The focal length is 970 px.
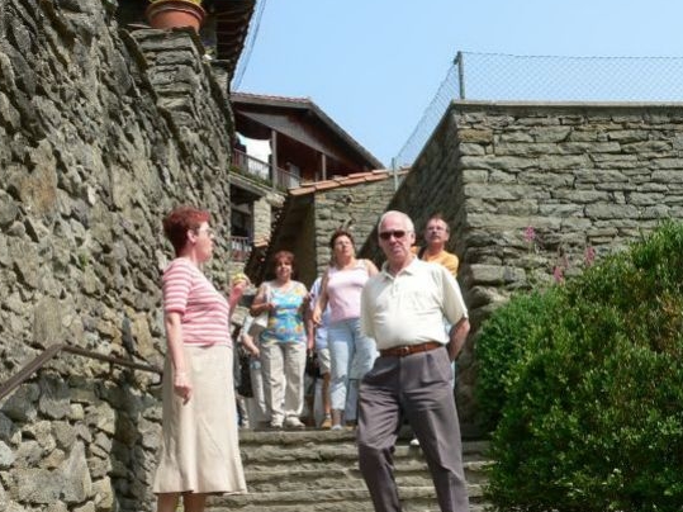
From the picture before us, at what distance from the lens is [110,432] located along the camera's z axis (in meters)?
4.71

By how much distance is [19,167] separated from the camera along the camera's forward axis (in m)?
3.85

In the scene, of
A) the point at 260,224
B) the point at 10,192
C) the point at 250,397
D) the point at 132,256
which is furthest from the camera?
the point at 260,224

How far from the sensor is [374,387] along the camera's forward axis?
13.9 ft

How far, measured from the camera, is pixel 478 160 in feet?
29.2

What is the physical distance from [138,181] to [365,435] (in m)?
2.39

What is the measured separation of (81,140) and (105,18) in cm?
98

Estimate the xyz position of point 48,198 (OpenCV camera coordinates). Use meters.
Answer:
(-1.27, -0.25, 4.15)

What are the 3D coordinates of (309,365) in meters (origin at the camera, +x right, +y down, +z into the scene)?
(-0.24, 0.84, 7.40)

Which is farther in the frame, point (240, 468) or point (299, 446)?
point (299, 446)

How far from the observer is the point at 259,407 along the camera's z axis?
723cm

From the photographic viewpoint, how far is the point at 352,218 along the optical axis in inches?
584

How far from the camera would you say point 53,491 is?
12.8 feet

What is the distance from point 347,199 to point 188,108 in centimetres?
748

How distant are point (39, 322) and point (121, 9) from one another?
875 cm

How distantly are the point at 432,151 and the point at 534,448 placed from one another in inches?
271

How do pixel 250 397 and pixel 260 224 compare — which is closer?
pixel 250 397

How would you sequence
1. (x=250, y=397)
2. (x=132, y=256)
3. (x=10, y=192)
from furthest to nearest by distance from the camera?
1. (x=250, y=397)
2. (x=132, y=256)
3. (x=10, y=192)

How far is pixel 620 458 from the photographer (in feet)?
10.1

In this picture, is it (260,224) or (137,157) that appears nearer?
(137,157)

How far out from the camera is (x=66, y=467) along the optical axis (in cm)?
407

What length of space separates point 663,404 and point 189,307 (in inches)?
82.6

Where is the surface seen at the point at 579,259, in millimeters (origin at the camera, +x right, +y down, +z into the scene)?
(2104, 32, 8694)
